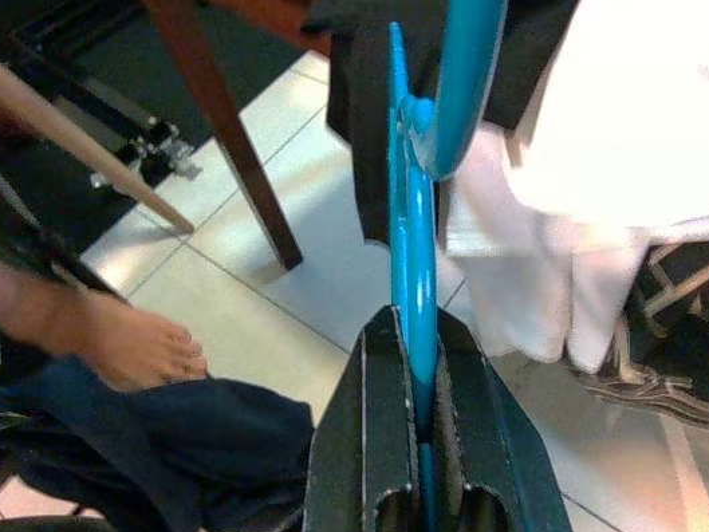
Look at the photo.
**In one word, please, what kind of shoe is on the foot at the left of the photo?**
Barefoot

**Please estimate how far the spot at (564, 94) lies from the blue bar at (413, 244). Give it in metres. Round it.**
0.15 m.

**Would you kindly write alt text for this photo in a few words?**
Dark gripper with a blue plastic object above a tiled floor

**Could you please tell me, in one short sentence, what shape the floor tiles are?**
The floor tiles are four-sided with straight edges.

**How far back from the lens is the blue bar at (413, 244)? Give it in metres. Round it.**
0.09 m.

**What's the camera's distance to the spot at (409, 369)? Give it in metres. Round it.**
0.08 m.

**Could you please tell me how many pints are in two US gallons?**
16 pints

